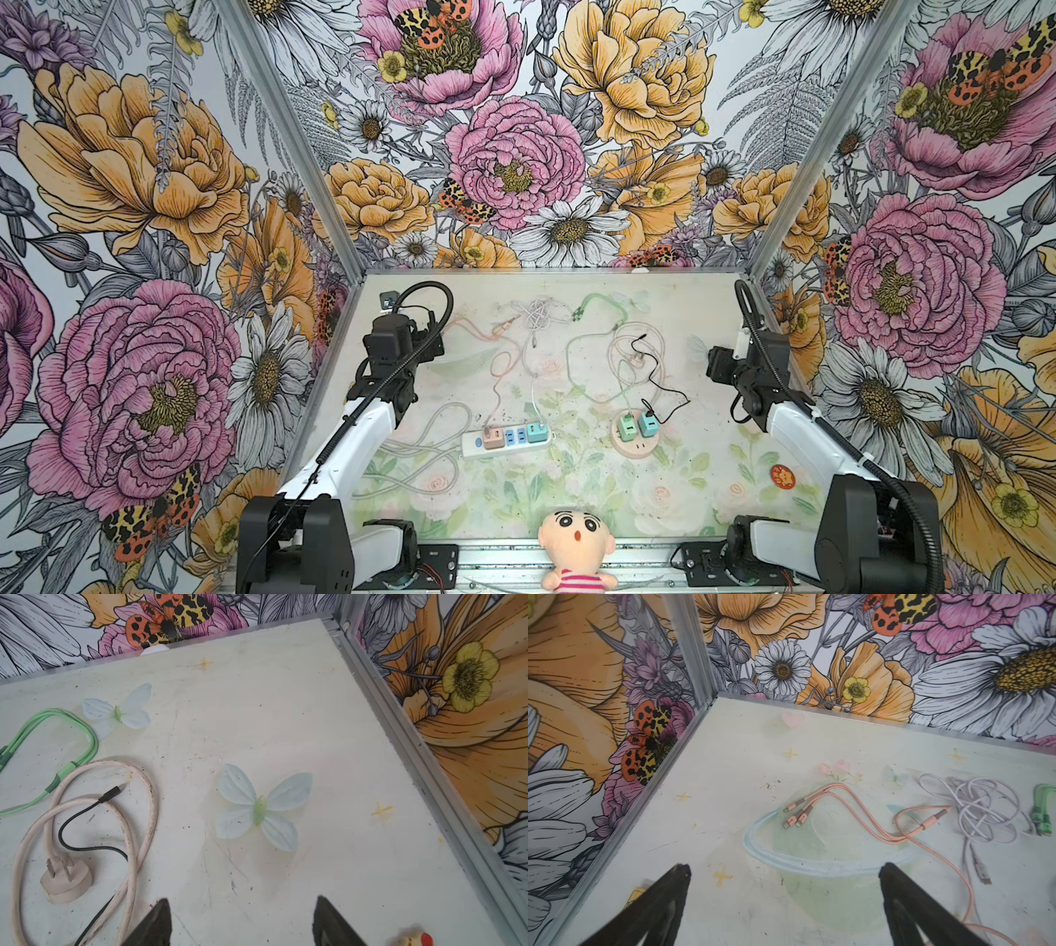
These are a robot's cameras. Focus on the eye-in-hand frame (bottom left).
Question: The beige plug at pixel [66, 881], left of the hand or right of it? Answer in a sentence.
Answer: In the photo, the beige plug at pixel [66, 881] is found to the left of the gripper.

